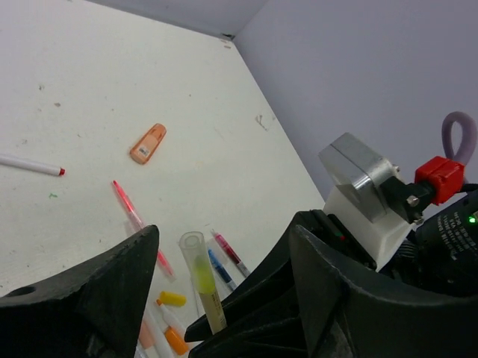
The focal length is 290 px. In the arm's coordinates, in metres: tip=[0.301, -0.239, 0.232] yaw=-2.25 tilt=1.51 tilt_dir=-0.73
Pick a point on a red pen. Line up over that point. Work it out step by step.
Red pen: at (131, 212)
Where the gripper would land: (87, 312)
Offset right in the image ≈ 0.016 m
Offset up in the image ≈ 0.118 m
Image right, in the arm's axes = (cos(yaw), sin(yaw)) = (cos(-2.25), sin(-2.25)) = (-0.628, -0.778)
Image up, in the arm's axes = (-sin(yaw), cos(yaw)) = (0.778, -0.628)
Move = offset right * image right + offset up * image up = 0.016 * (-0.628, -0.778) + 0.118 * (0.778, -0.628) = (0.082, -0.087) m
Target = tip + move = (0.301, -0.239) + (0.082, -0.087) = (0.383, -0.326) m
Length of the move = sqrt(0.082^2 + (-0.087)^2) = 0.120 m
Lined up to begin with (within 0.02 m)? 0.120 >= 0.02, so no
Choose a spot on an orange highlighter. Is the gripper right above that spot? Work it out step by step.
Orange highlighter: at (145, 148)
Where the gripper would land: (87, 312)
Offset right in the image ≈ 0.009 m
Offset up in the image ≈ 0.214 m
Image right, in the arm's axes = (cos(yaw), sin(yaw)) = (cos(-2.25), sin(-2.25)) = (-0.628, -0.778)
Image up, in the arm's axes = (-sin(yaw), cos(yaw)) = (0.778, -0.628)
Move = offset right * image right + offset up * image up = 0.009 * (-0.628, -0.778) + 0.214 * (0.778, -0.628) = (0.161, -0.141) m
Target = tip + move = (0.301, -0.239) + (0.161, -0.141) = (0.462, -0.380) m
Length of the move = sqrt(0.161^2 + (-0.141)^2) = 0.214 m
Lined up (within 0.02 m)? 0.214 >= 0.02, so no
